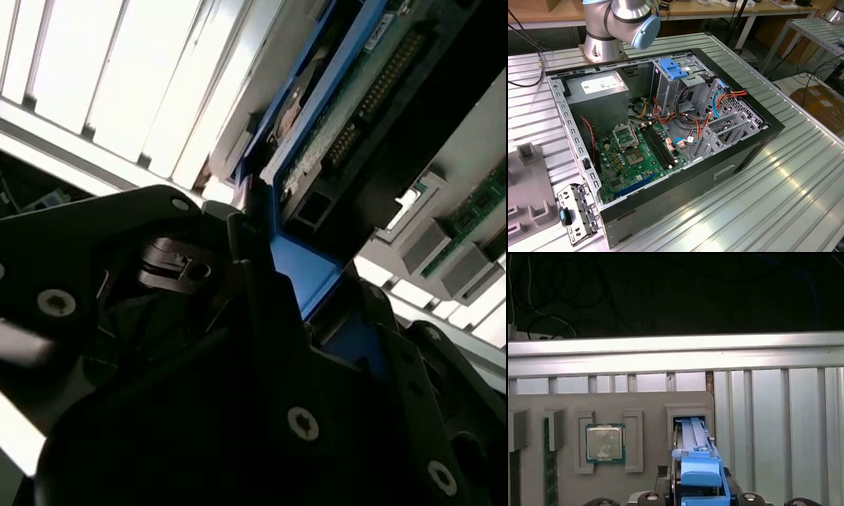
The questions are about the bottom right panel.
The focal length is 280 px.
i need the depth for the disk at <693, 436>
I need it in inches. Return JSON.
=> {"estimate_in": 7.5}
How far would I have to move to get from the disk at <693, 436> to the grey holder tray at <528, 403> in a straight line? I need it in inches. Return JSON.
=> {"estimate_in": 7.0}
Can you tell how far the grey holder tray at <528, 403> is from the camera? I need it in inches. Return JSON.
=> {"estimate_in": 10.7}
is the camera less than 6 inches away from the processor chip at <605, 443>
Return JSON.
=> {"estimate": false}
